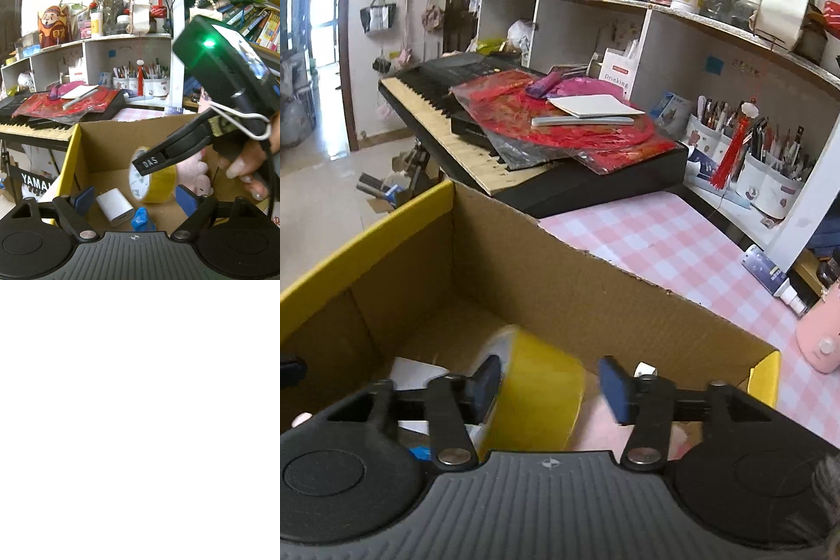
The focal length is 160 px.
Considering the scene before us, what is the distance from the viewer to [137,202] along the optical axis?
0.264m

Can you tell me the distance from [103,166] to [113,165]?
2.1 cm

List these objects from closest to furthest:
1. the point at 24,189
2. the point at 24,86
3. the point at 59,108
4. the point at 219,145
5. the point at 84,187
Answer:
1. the point at 219,145
2. the point at 84,187
3. the point at 59,108
4. the point at 24,86
5. the point at 24,189

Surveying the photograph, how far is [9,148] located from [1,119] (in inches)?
59.62

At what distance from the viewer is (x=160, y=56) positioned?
778 millimetres

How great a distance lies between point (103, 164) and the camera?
321 millimetres

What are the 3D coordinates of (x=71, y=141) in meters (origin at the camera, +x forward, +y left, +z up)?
(0.220, 0.100, -0.001)

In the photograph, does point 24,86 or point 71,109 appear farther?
point 24,86

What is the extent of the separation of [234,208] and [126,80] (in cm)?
79.6

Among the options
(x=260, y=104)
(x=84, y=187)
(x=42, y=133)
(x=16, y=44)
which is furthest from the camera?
(x=16, y=44)

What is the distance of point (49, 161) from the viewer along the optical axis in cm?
108.5

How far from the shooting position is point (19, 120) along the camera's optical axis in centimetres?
55.9

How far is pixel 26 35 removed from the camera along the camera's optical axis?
0.672 metres

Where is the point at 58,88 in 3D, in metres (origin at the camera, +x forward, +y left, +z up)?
(0.670, 0.388, 0.250)

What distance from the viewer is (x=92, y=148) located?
29.7 cm

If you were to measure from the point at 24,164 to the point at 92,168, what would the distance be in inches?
61.77

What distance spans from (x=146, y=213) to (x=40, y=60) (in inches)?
40.73

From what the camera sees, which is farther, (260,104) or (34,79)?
(34,79)

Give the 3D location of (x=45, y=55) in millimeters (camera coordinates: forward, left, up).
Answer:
(797, 596, 556)

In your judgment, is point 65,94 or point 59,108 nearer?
point 59,108

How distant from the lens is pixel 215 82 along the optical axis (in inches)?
3.86

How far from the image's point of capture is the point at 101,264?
0.040 m

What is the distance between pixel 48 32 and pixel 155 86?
0.611 m
